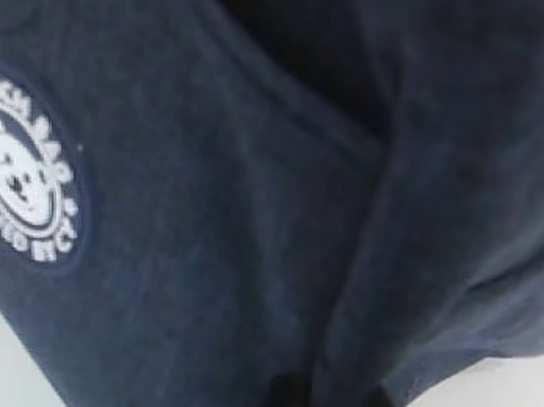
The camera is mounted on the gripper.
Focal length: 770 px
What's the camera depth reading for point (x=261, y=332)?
117 mm
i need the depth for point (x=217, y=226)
118 mm
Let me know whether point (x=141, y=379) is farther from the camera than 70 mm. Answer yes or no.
Yes
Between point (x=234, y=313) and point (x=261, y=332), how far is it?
6 mm
